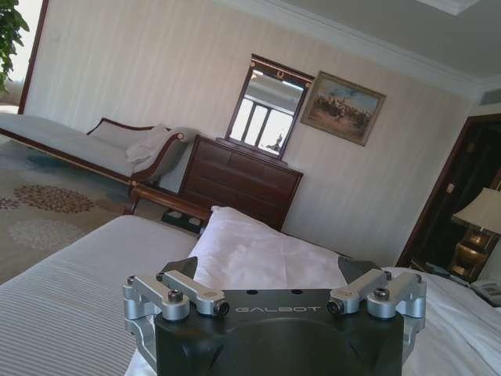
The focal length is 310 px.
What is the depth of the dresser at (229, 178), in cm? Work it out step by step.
True span: about 113.1 cm
Edges: (187, 165), (291, 199)
Apparent span = sqrt((291 - 187)^2 + (199 - 165)^2) = 109 px
Distance = focal length * true span / apparent span = 310 * 113.1 / 109 = 321.7 cm
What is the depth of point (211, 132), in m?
3.585
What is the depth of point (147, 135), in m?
3.405
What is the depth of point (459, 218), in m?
2.399
